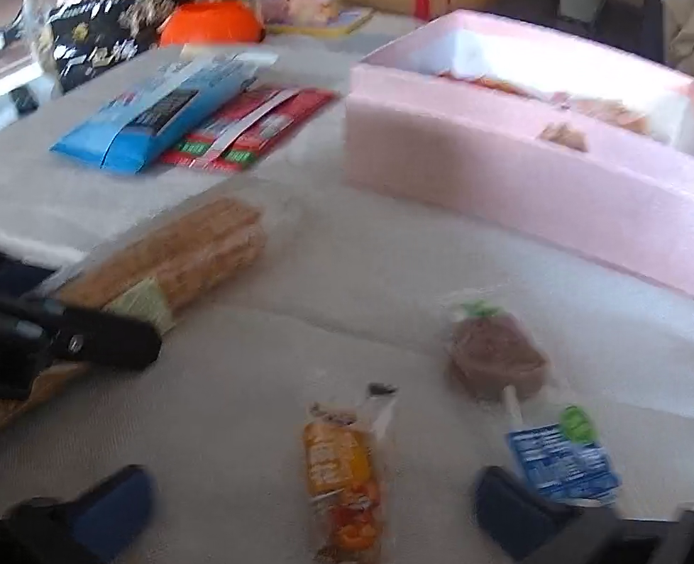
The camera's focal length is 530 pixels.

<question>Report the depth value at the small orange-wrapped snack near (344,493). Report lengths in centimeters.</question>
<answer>12.5 centimeters</answer>
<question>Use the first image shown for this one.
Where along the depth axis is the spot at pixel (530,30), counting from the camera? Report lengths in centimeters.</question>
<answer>35.3 centimeters</answer>
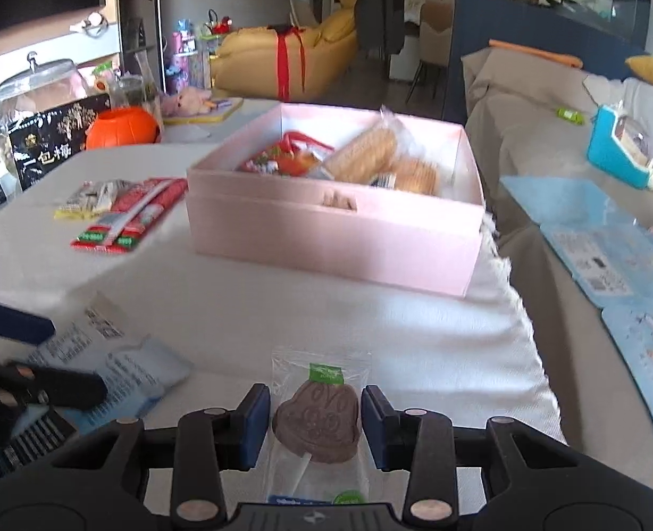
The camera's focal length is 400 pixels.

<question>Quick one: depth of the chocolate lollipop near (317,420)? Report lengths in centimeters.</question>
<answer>12.7 centimeters</answer>
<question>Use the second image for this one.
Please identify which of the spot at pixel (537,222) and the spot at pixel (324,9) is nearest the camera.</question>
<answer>The spot at pixel (537,222)</answer>
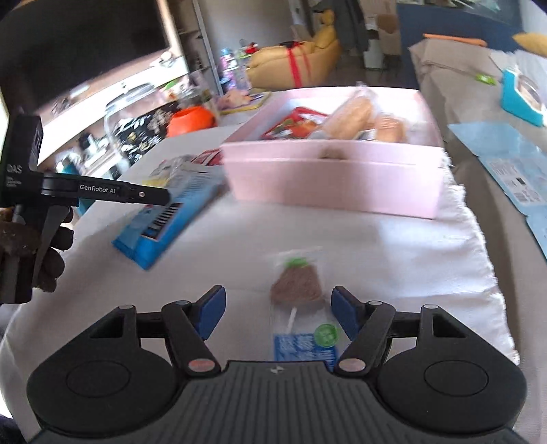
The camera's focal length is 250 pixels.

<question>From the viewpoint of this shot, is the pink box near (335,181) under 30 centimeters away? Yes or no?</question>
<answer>Yes</answer>
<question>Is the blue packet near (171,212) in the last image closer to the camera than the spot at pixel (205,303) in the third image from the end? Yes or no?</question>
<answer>No</answer>
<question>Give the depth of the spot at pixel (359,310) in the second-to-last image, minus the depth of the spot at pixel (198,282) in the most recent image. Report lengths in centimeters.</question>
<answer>4.6 centimeters</answer>
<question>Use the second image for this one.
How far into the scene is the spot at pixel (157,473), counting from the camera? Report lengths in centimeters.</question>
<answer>14.6 centimeters</answer>
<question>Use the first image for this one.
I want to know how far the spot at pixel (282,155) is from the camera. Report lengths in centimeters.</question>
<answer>30.5 centimeters</answer>
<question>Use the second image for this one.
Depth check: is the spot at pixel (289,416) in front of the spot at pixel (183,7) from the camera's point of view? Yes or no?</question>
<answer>Yes</answer>
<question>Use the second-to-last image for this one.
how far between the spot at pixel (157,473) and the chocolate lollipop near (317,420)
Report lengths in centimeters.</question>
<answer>8.3 centimeters</answer>
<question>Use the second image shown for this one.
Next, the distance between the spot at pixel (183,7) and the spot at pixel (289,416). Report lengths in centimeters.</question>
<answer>365.5 centimeters</answer>
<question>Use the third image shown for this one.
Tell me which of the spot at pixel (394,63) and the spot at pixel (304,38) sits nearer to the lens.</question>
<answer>The spot at pixel (394,63)</answer>
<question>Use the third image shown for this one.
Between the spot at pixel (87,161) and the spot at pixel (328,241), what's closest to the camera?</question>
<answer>The spot at pixel (328,241)</answer>
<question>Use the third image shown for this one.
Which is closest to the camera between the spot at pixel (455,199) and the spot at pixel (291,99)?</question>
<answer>The spot at pixel (455,199)</answer>
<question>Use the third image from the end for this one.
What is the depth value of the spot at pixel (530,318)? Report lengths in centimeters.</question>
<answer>20.5 centimeters</answer>
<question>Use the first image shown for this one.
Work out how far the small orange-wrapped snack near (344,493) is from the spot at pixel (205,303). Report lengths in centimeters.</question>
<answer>10.8 centimeters</answer>
